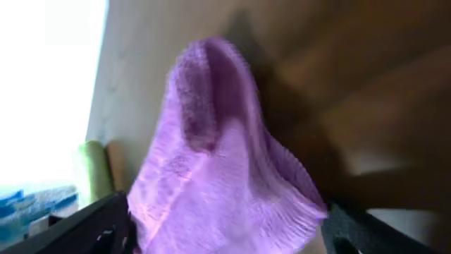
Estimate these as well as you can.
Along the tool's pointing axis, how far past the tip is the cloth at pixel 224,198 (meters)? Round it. 0.03
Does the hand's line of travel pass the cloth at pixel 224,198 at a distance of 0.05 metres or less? Yes
